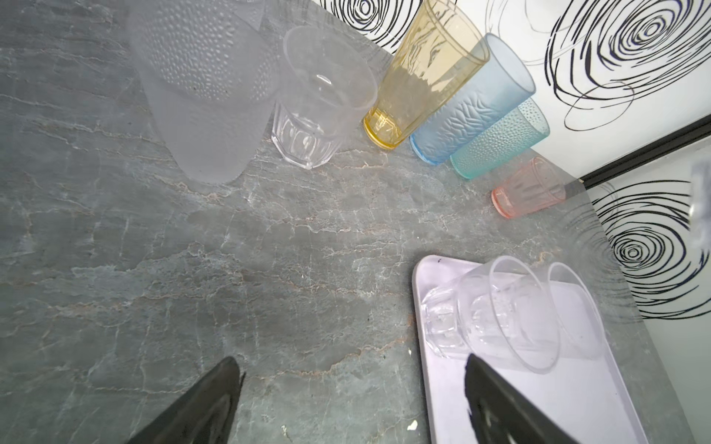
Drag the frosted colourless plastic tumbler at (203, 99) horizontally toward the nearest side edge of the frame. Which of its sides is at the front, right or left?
left
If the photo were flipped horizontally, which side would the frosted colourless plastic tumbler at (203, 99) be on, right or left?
right
